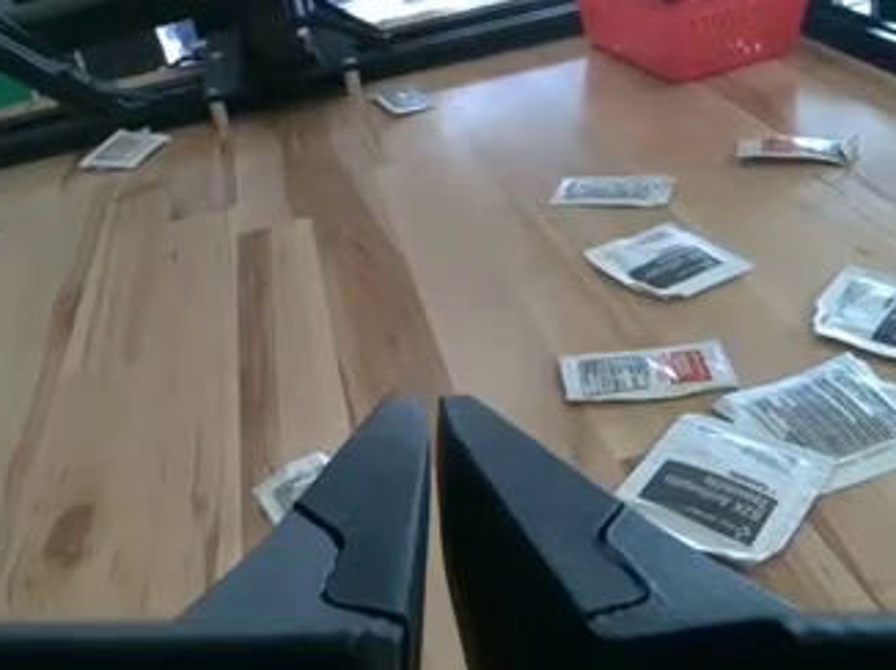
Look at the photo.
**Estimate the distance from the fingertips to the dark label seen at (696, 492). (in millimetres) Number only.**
206

